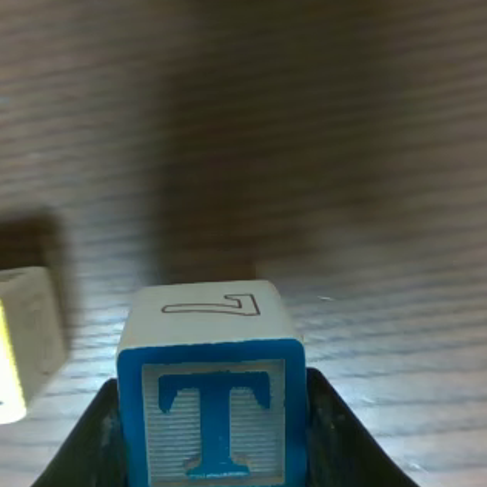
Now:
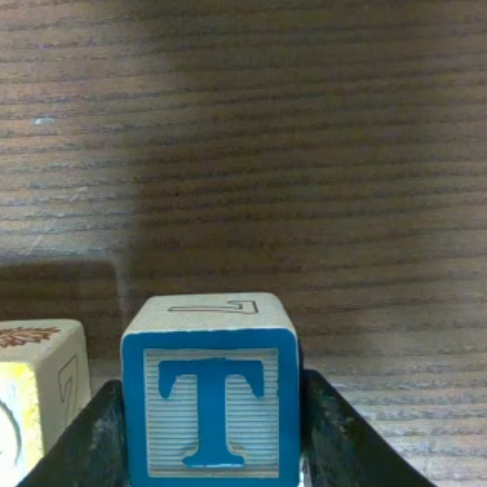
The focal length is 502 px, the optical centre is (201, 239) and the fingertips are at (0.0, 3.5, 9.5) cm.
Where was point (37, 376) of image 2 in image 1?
[2, 305]
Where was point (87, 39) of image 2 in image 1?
[25, 26]
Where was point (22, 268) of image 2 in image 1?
out of view
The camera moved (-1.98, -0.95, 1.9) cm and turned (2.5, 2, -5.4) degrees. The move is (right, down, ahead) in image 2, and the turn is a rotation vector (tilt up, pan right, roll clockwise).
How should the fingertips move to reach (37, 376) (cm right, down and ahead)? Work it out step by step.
Same point in image 1: (2, 305)
Lens distortion: small
Corrected for the turn = (2, 305) rotated by (-2.5, -2, 5.4) degrees = (-26, 308)
Parallax in y = 308 − 376 = -68 px
Pixels from centre = 308 − 239 = 69 px
Depth = (focal length × move down − pixels from centre × move ahead) / parallax = (502 × (-0.95) − 69 × 1.9) / (-68) = (-476.9 − 131.1) / (-68) = -608 / (-68) = 8.9 cm
Right of the camera = (x − centre x) × depth / focal length = (37 − 201) × 8.9 / 502 = -2.9 cm
Down from the camera = (y − centre y) × depth / focal length = (376 − 239) × 8.9 / 502 = 2.4 cm
Offset = (right, down, depth) − fingertips = (-2.9, 2.4, 8.9) − (0.0, 3.5, 9.5) = (-2.9, -1.1, -0.6) cm
Would the fingertips close on that exact spot? maybe
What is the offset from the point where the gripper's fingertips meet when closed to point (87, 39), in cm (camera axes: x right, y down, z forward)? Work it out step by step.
Same point in image 1: (25, 26)
Lens distortion: small
Corrected for the turn = (25, 26) rotated by (-2.5, -2, 5.4) degrees = (28, 33)
Parallax in x = 28 − 87 = -59 px
Pixels from centre = 28 − 201 = -173 px
Depth = (focal length × move right − pixels from centre × move ahead) / parallax = (502 × (-1.98) − (-173) × 1.9) / (-59) = (-993.96 − (-328.7)) / (-59) = -665.26 / (-59) = 11.3 cm
Right of the camera = (x − centre x) × depth / focal length = (87 − 201) × 11.3 / 502 = -2.6 cm
Down from the camera = (y − centre y) × depth / focal length = (39 − 239) × 11.3 / 502 = -4.5 cm
Offset = (right, down, depth) − fingertips = (-2.6, -4.5, 11.3) − (0.0, 3.5, 9.5) = (-2.6, -8.0, 1.8) cm
Would the fingertips close on that exact spot? no
